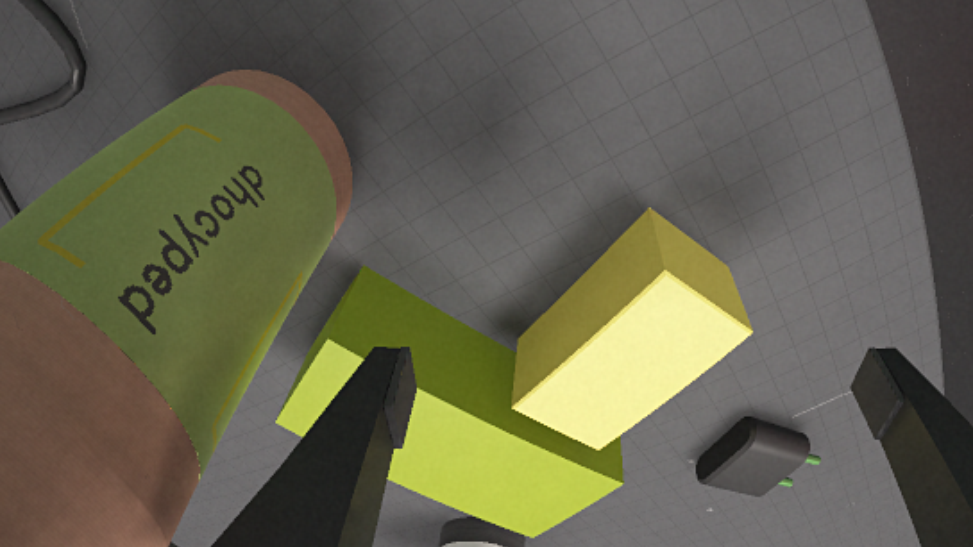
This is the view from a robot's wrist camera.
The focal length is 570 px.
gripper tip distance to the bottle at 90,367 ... 4 inches
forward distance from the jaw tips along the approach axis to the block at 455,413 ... 1 inch
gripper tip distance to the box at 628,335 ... 1 inch
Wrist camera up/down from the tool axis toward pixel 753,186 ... up
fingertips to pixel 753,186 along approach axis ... 2 inches
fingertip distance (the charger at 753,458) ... 5 inches
